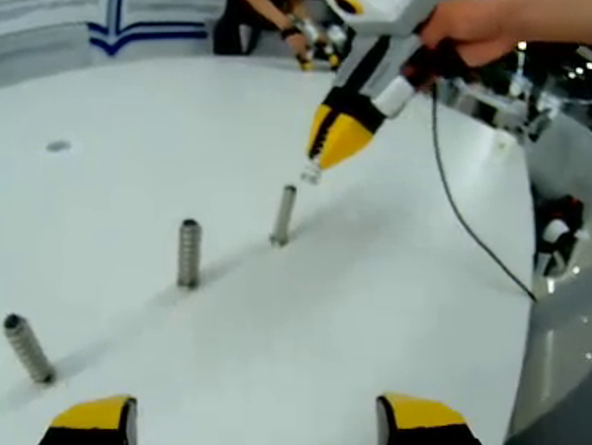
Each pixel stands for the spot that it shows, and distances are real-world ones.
The distance separating pixel (509, 342) and pixel (121, 220) is roughly 15.7 inches.
The camera's distance to pixel (178, 132) comes out to 19.4 inches.
Looking through the camera, pixel (308, 432) is about 6.9 inches away.
Between pixel (494, 389) and pixel (509, 342), the one that comes first in depth is pixel (494, 389).
The camera is separated from pixel (85, 163) by 14.4 inches.
Between pixel (166, 352) and pixel (85, 163), the distance is 11.6 inches.
Pixel (121, 220) lies at roughly 11.5 inches from the camera.
Pixel (166, 352) sits 7.8 inches from the camera.
